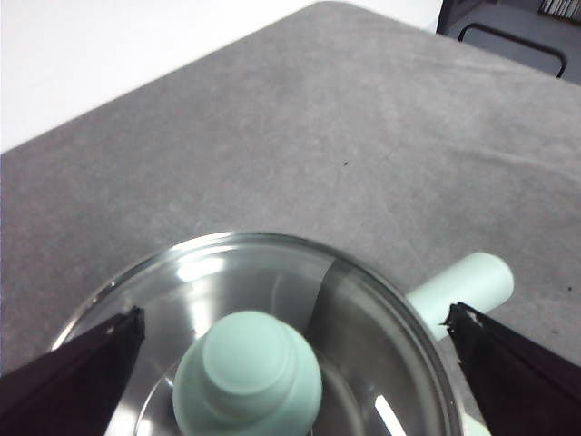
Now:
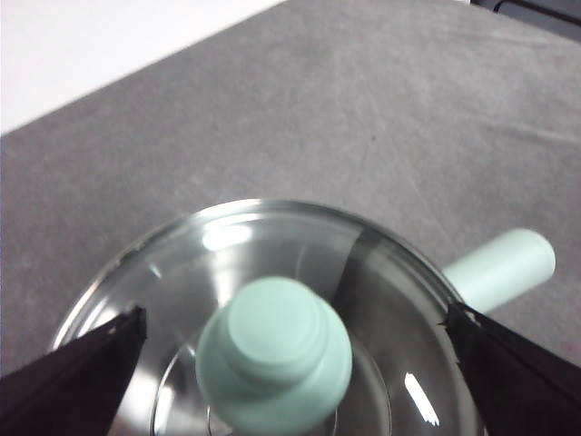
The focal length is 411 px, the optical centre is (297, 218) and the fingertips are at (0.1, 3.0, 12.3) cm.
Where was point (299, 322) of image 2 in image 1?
[270, 354]
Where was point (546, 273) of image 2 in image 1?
[504, 295]
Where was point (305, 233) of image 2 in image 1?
[279, 263]
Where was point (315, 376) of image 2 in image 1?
[286, 404]
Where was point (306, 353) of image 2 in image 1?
[277, 383]
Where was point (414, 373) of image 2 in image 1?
[384, 395]
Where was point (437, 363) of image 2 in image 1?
[405, 385]
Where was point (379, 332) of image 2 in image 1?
[351, 355]
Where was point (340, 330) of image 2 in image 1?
[310, 358]
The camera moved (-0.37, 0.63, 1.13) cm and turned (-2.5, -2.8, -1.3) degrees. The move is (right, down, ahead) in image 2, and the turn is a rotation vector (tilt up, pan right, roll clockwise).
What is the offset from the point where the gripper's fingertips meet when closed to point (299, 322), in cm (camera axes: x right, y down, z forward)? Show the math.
In image 1: (270, 354)
Lens distortion: small
Without the rotation = (270, 354) rotated by (2.5, 2.8, 1.3) degrees = (288, 334)
Disparity in y = 334 - 322 = 12 px
Pixels from centre = 334 - 218 = 116 px
Depth = (focal length · move down - pixels from centre · move ahead) / disparity = (411 · 0.63 - 116 · 1.13) / 12 = (258.93 - 131.08) / 12 = 127.85 / 12 = 10.7 cm
Right of the camera = (x - centre x) · depth / focal length = (299 - 297) · 10.7 / 411 = 0.1 cm
Down from the camera = (y - centre y) · depth / focal length = (322 - 218) · 10.7 / 411 = 2.7 cm
Offset = (right, down, depth) - fingertips = (0.1, 2.7, 10.7) - (0.1, 3.0, 12.3) = (0.0, -0.3, -1.6) cm
Would closing now pinch that exact spot? yes
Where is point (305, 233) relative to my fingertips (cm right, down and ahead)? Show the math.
In image 1: (279, 263)
Lens distortion: small
Without the rotation = (279, 263) rotated by (2.5, 2.8, 1.3) degrees = (298, 245)
Disparity in y = 245 - 233 = 12 px
Pixels from centre = 245 - 218 = 27 px
Depth = (focal length · move down - pixels from centre · move ahead) / disparity = (411 · 0.63 - 27 · 1.13) / 12 = (258.93 - 30.51) / 12 = 228.42 / 12 = 19.0 cm
Right of the camera = (x - centre x) · depth / focal length = (305 - 297) · 19.0 / 411 = 0.4 cm
Down from the camera = (y - centre y) · depth / focal length = (233 - 218) · 19.0 / 411 = 0.7 cm
Offset = (right, down, depth) - fingertips = (0.4, 0.7, 19.0) - (0.1, 3.0, 12.3) = (0.3, -2.3, 6.7) cm
Would closing now pinch that exact spot? no
